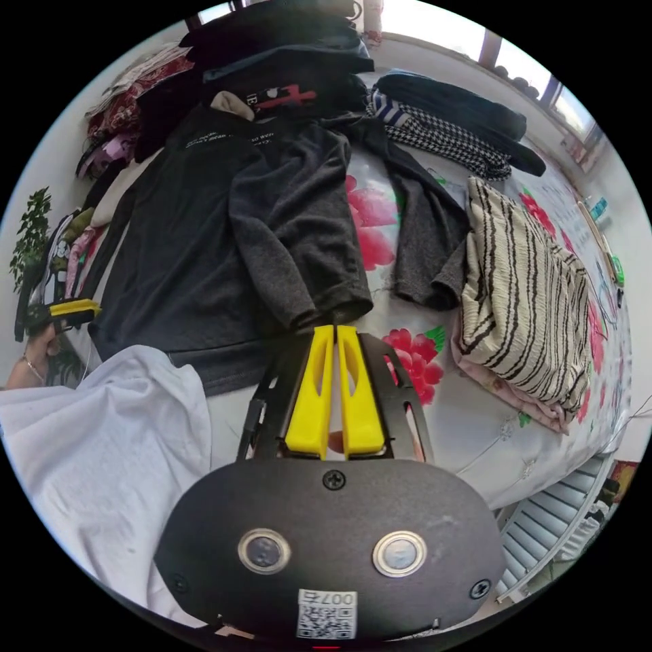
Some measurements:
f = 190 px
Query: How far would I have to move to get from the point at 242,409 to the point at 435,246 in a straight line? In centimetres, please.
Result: 27.7 centimetres
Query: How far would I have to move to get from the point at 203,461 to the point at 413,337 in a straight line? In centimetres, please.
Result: 26.9 centimetres
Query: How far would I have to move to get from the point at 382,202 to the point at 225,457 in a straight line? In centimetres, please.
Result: 36.1 centimetres
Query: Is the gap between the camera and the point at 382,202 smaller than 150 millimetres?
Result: no
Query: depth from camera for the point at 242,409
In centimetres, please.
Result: 17.1 centimetres
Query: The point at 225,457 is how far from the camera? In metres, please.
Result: 0.163 metres
